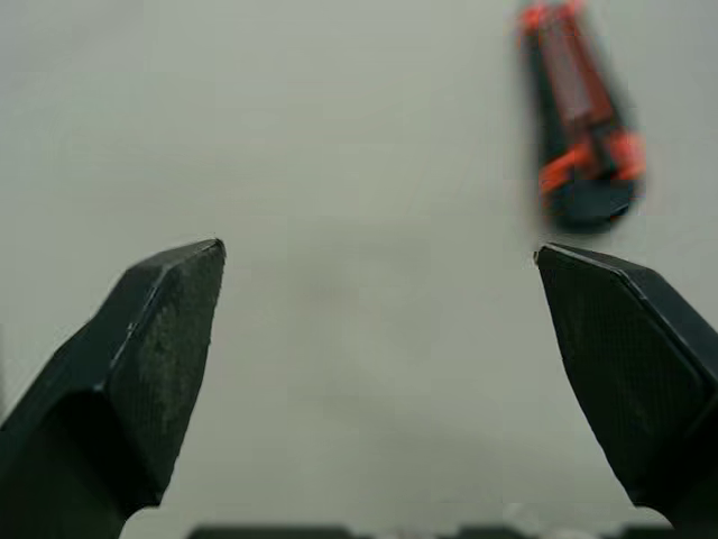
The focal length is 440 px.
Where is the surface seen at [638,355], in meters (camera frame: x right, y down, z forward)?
(0.042, 0.013, 0.066)

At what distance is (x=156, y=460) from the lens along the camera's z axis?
0.214 ft

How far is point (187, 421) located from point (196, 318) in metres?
0.018

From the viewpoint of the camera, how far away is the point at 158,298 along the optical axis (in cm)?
6.5

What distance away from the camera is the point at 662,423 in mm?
62

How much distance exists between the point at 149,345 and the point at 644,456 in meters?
0.074

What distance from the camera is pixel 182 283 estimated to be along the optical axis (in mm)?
73

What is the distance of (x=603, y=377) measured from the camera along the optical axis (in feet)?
0.244

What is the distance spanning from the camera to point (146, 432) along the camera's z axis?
6.2 centimetres

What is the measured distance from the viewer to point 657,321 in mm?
62

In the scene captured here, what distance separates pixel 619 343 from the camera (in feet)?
0.229

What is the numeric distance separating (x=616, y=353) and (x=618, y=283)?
0.037 feet

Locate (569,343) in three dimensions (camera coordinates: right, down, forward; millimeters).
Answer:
(41, 15, 86)

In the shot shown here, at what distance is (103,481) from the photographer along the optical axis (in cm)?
6.1

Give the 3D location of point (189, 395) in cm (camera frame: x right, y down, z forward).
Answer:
(-3.0, 2.2, 7.7)
